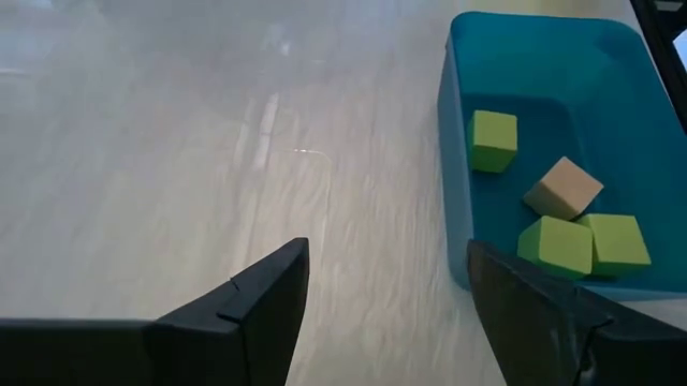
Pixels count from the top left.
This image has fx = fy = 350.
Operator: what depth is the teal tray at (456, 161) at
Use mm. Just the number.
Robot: 207
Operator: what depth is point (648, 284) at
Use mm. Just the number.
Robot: 202
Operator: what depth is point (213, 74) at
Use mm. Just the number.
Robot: 301
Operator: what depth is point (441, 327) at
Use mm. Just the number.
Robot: 211
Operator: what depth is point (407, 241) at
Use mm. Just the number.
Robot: 235
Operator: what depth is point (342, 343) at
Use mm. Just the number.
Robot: 206
